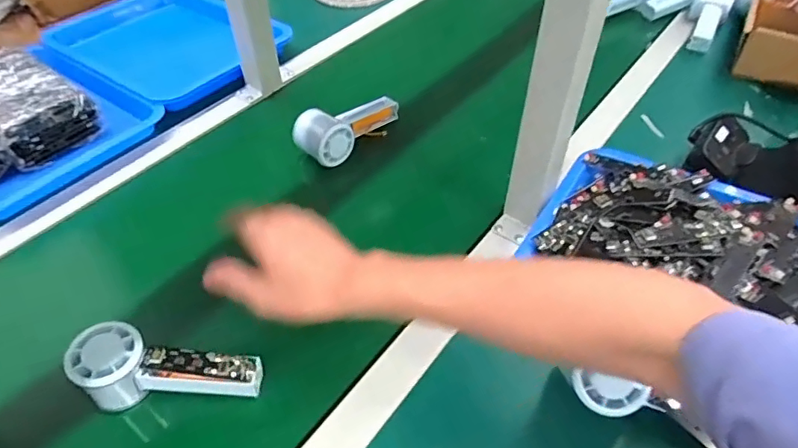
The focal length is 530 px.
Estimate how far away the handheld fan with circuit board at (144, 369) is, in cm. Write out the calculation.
Edges: (67, 378), (260, 358)
Physical span ≈ 16.1 cm
Apparent span = sqrt((260 - 67)^2 + (378 - 358)^2) = 194 px
Depth = focal length * physical span / apparent span = 530 * 16.1 / 194 = 44.0 cm
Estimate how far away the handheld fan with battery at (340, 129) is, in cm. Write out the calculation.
Edges: (291, 135), (398, 118)
Physical span ≈ 14.1 cm
Apparent span = sqrt((398 - 291)^2 + (135 - 118)^2) = 108 px
Depth = focal length * physical span / apparent span = 530 * 14.1 / 108 = 69.2 cm
